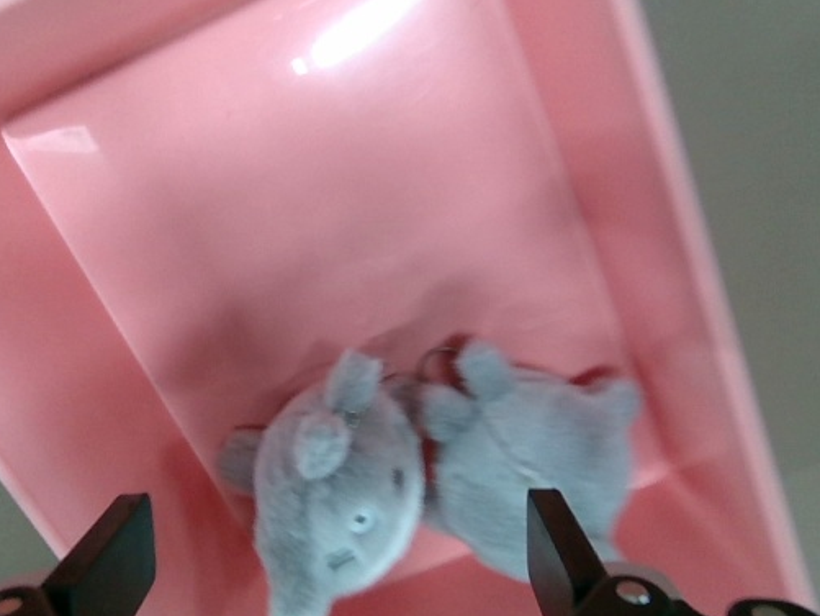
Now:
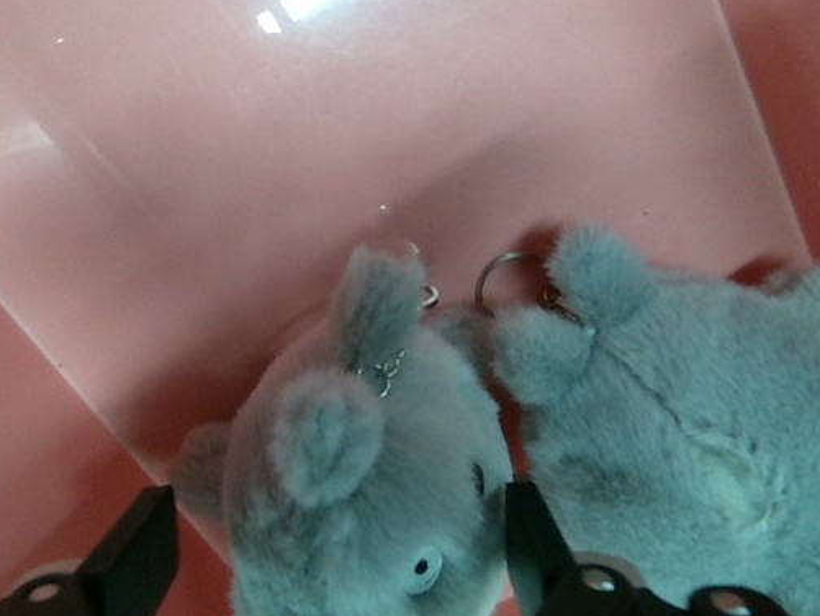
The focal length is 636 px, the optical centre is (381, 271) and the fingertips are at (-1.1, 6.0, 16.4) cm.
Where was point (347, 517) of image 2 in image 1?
[326, 487]
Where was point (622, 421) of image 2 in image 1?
[483, 456]
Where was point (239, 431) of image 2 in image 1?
[269, 439]
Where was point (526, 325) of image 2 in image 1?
[437, 395]
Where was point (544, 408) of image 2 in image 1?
[445, 444]
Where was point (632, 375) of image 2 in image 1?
[491, 431]
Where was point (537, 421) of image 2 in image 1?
[441, 451]
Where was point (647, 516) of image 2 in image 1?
[489, 511]
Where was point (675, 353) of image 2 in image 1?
[518, 421]
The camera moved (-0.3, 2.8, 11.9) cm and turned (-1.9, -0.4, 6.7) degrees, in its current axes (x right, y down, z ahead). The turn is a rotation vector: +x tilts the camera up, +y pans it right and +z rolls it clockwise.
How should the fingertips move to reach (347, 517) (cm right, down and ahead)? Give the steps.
In image 1: (326, 487)
Lens distortion: small
Without the rotation = (326, 487) rotated by (1.9, 0.4, -6.7) degrees = (355, 468)
Parallax in y = 468 − 517 = -49 px
Pixels from centre = 468 − 271 = 197 px
Depth = (focal length × move down − pixels from centre × move ahead) / parallax = (636 × 2.8 − 197 × 11.9) / (-49) = (1780.8 − 2344.3) / (-49) = -563.5 / (-49) = 11.5 cm
Right of the camera = (x − centre x) × depth / focal length = (347 − 381) × 11.5 / 636 = -0.6 cm
Down from the camera = (y − centre y) × depth / focal length = (517 − 271) × 11.5 / 636 = 4.4 cm
Offset = (right, down, depth) − fingertips = (-0.6, 4.4, 11.5) − (-1.1, 6.0, 16.4) = (0.5, -1.6, -4.9) cm
Is that point where the fingertips would close? no
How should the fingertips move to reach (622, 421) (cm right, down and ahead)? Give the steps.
In image 1: (483, 456)
Lens distortion: small
Without the rotation = (483, 456) rotated by (1.9, 0.4, -6.7) degrees = (506, 420)
Parallax in x = 506 − 622 = -116 px
Pixels from centre = 506 − 381 = 125 px
Depth = (focal length × move right − pixels from centre × move ahead) / parallax = (636 × (-0.3) − 125 × 11.9) / (-116) = (-190.8 − 1487.5) / (-116) = -1678.3 / (-116) = 14.5 cm
Right of the camera = (x − centre x) × depth / focal length = (622 − 381) × 14.5 / 636 = 5.5 cm
Down from the camera = (y − centre y) × depth / focal length = (421 − 271) × 14.5 / 636 = 3.4 cm
Offset = (right, down, depth) − fingertips = (5.5, 3.4, 14.5) − (-1.1, 6.0, 16.4) = (6.6, -2.6, -1.9) cm
Is that point where the fingertips would close? no
